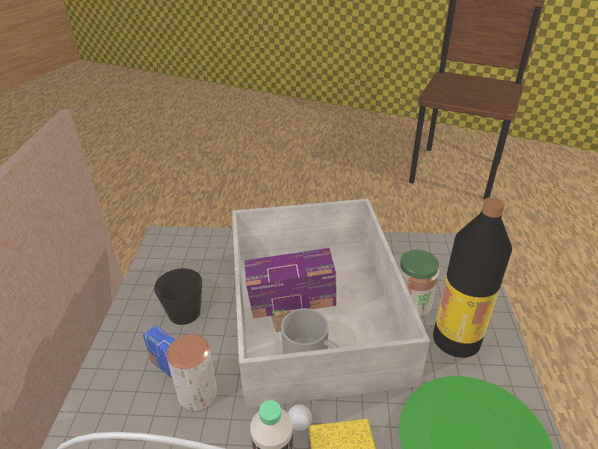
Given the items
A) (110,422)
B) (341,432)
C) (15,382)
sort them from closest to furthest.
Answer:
1. (341,432)
2. (110,422)
3. (15,382)

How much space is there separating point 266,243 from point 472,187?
174.7cm

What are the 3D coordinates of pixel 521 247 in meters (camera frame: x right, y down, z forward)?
(0.979, 0.100, 2.172)

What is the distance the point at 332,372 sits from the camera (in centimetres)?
79.3

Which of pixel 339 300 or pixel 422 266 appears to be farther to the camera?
pixel 339 300

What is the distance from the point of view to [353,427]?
76.1 cm

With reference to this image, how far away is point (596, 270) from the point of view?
6.720ft

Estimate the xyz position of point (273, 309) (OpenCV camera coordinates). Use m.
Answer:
(-0.048, 0.157, 0.915)

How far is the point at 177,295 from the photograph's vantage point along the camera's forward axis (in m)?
1.001

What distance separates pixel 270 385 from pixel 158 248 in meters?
0.499

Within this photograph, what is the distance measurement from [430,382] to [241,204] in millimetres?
1738

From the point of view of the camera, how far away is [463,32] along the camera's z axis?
96.15 inches

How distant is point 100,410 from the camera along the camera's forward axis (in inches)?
32.35

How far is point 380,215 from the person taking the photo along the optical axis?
2.370 m

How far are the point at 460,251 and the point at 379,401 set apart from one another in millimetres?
286

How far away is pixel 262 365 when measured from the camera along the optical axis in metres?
0.759

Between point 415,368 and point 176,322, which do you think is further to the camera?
point 176,322
